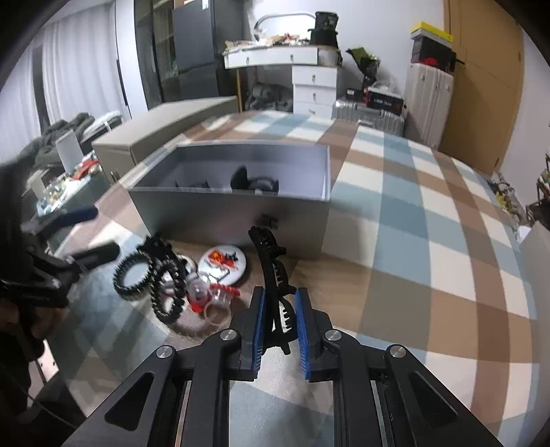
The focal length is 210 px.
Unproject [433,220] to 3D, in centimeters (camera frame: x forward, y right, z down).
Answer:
(22.1, 19.5, -2.4)

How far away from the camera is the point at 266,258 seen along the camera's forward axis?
12.4cm

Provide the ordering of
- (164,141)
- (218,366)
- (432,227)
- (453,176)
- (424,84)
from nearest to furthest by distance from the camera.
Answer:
(218,366), (432,227), (453,176), (164,141), (424,84)

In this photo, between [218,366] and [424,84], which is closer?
[218,366]

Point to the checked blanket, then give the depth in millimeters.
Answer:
(430, 224), 216 millimeters

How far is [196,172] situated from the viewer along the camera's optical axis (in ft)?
0.80

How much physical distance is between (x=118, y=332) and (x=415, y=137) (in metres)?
1.69

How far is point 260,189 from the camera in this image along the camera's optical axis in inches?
8.44

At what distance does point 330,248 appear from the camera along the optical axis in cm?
19.4

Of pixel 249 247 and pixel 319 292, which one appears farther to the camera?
pixel 249 247

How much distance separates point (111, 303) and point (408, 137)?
1.67m

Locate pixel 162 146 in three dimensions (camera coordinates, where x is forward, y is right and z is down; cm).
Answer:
(38.6, -26.5, -20.4)

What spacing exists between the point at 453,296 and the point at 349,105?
1.32 meters

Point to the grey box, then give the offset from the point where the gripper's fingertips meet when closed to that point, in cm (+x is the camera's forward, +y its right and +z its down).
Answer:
(241,213), offset (3.0, -3.2, -5.6)

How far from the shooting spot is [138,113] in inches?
81.32

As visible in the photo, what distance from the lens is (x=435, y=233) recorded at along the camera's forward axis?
0.20 metres

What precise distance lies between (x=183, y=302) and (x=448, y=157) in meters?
0.59

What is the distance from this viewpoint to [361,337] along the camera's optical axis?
13.6 centimetres

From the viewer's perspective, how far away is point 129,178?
298 mm

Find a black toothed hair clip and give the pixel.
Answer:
(272, 272)
